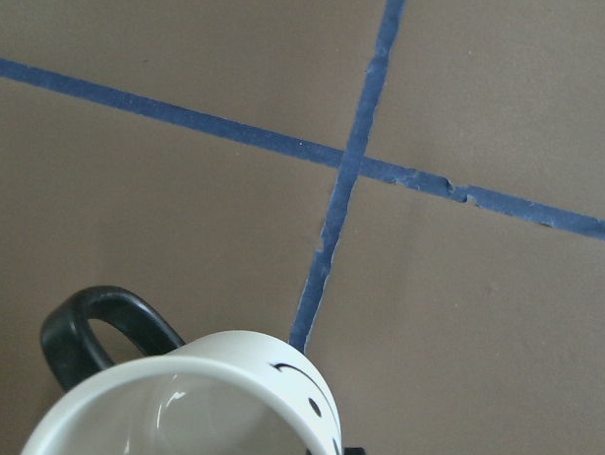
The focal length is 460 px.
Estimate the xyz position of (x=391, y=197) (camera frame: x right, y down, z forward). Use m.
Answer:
(0.044, -0.015, 0.227)

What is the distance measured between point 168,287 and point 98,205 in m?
0.057

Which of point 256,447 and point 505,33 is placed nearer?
point 256,447

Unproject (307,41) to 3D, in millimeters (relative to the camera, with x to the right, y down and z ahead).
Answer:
(3, -98, 242)

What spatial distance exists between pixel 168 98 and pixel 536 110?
0.621ft

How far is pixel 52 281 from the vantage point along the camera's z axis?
9.08 inches

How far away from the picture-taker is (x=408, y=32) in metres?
0.240

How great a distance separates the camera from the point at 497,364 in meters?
0.213

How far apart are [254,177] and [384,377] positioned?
0.116 m

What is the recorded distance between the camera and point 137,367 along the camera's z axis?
126 mm

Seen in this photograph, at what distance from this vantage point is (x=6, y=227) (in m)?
0.236

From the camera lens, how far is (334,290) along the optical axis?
222 mm

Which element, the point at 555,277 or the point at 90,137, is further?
the point at 90,137

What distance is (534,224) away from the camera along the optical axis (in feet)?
0.726

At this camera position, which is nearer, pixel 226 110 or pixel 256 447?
pixel 256 447

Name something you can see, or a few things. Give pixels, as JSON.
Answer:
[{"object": "mug", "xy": [185, 408]}]

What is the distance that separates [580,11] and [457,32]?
0.213 ft

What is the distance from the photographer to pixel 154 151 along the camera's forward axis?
0.238 m
